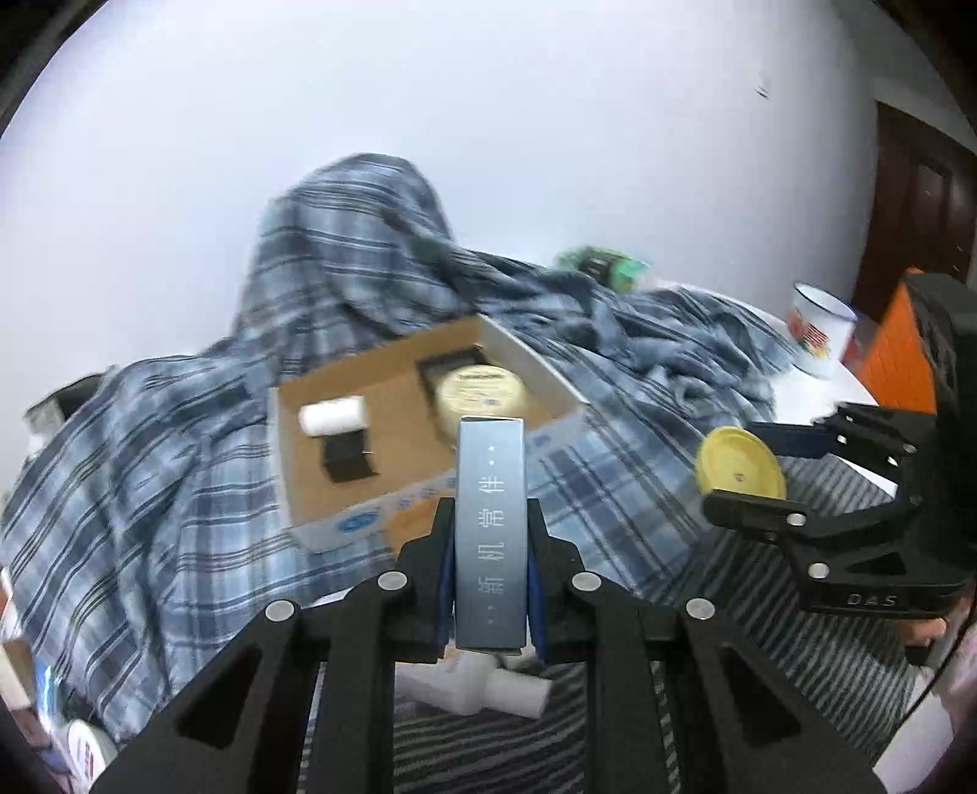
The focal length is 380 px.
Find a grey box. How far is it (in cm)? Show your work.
Pixel: (492, 532)
Endpoints: (454, 535), (527, 535)
Size in the image = 527 - 454 = 73 px
Physical size ≈ 1.9 cm
Depth = focal length · physical size / size in the image = 380 · 1.9 / 73 = 9.9 cm
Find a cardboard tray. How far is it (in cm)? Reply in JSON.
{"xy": [342, 526], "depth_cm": 23.3}
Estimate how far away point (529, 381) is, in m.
0.36
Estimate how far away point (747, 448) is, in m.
0.17
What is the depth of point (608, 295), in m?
0.43
